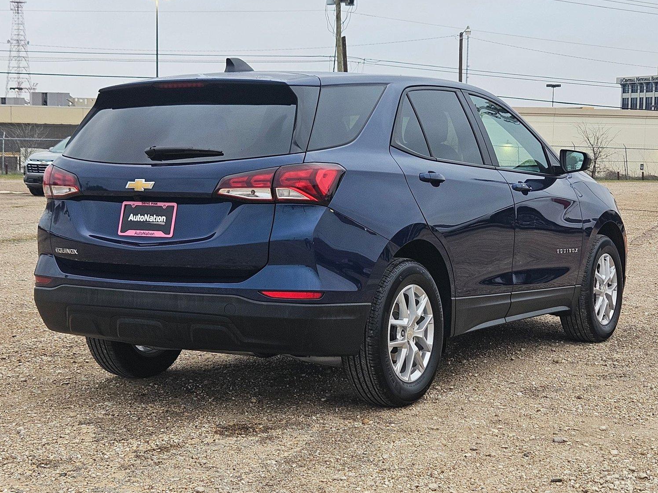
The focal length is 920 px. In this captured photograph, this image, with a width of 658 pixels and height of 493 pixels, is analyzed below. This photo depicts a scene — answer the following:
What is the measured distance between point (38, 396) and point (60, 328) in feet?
2.19

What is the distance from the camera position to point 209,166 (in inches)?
174

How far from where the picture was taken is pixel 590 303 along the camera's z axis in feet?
22.2

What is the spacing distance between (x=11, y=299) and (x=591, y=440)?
235 inches

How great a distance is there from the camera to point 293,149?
4.44m

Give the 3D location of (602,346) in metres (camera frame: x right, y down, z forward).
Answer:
(2.04, 0.74, 6.84)

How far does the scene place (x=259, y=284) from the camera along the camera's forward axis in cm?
432

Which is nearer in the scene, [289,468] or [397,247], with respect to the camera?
[289,468]

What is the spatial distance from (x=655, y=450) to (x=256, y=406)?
6.77 feet

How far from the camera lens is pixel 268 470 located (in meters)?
3.97

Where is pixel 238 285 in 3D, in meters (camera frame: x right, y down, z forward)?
(-0.43, 0.19, 4.35)

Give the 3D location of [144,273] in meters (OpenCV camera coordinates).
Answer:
(-0.92, 0.13, 4.54)

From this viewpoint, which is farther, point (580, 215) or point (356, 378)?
point (580, 215)

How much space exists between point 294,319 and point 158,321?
0.68 metres

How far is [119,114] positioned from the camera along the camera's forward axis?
488 centimetres

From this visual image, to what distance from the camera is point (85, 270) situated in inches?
186

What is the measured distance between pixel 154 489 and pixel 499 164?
3275 millimetres

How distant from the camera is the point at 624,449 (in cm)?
428

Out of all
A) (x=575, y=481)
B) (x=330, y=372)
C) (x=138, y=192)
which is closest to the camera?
(x=575, y=481)

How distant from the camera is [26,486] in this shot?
3.77 metres

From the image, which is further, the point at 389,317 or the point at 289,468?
the point at 389,317

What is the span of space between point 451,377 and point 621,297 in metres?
2.19

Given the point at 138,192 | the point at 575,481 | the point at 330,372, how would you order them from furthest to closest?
the point at 330,372
the point at 138,192
the point at 575,481
